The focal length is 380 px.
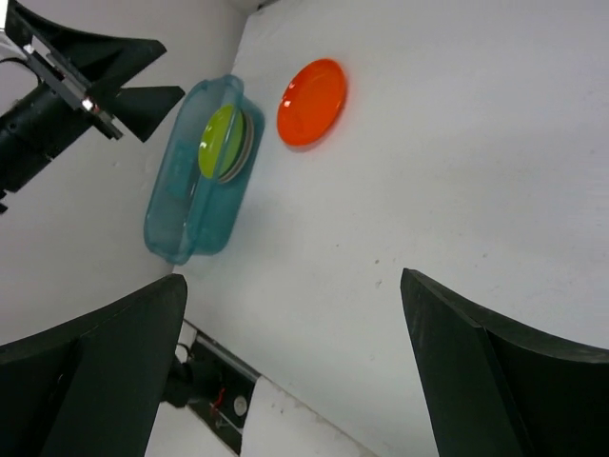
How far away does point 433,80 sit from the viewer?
0.466m

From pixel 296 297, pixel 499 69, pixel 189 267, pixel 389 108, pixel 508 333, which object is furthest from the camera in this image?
pixel 189 267

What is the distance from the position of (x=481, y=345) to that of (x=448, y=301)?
26 millimetres

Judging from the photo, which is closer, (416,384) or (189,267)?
(416,384)

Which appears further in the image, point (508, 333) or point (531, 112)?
point (531, 112)

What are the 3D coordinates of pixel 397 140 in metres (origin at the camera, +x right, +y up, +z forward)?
(0.117, 0.117, 0.483)

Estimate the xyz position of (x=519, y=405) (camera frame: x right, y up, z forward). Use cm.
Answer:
(3.8, -3.1, 6.7)

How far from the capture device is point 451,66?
452mm

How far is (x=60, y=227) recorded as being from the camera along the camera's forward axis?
717 mm

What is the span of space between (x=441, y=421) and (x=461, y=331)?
0.035 metres

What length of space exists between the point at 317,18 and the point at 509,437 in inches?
29.15

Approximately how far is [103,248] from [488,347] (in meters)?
0.829

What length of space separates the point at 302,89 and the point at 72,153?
459 mm

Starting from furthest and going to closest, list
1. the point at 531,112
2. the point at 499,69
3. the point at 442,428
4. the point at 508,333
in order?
the point at 499,69 → the point at 531,112 → the point at 442,428 → the point at 508,333

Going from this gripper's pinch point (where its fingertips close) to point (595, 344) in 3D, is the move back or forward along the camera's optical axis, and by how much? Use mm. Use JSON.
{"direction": "forward", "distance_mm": 148}

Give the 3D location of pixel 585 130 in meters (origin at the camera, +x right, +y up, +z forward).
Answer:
(0.253, 0.091, 0.336)

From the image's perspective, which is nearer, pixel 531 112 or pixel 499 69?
pixel 531 112

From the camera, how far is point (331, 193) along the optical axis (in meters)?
0.546

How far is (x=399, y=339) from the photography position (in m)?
0.418

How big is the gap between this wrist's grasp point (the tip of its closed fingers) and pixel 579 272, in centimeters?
29.0

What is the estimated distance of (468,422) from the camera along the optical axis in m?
0.089

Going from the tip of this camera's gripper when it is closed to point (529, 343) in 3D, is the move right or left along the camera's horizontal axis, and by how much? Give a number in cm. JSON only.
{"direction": "right", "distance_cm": 5.0}

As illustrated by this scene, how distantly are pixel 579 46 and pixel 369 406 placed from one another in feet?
1.399

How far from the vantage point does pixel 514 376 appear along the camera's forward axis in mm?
68

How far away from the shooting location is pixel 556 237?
0.334 m

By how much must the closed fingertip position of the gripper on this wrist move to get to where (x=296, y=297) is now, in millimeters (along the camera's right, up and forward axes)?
(-9, -77, 397)

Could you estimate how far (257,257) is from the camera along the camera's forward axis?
63.5 cm
